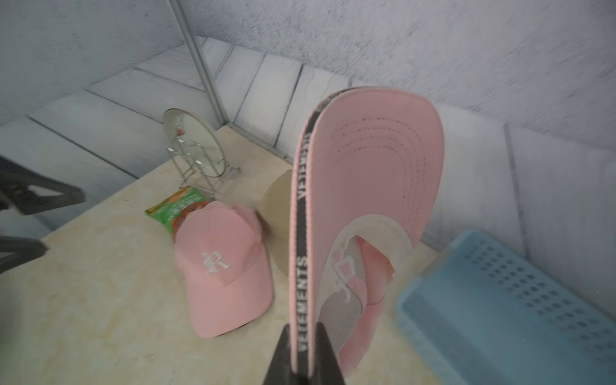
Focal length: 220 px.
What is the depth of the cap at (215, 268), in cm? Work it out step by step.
Actual span ≈ 16.0 cm
Opposite edges: (185, 276), (266, 255)
Apparent span = √((266 - 185)² + (276 - 255)²) = 84 px
Depth = focal length × actual span / apparent span = 220 × 16.0 / 84 = 41.9 cm
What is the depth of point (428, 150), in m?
0.131
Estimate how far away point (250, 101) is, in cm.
65.0
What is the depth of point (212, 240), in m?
0.386
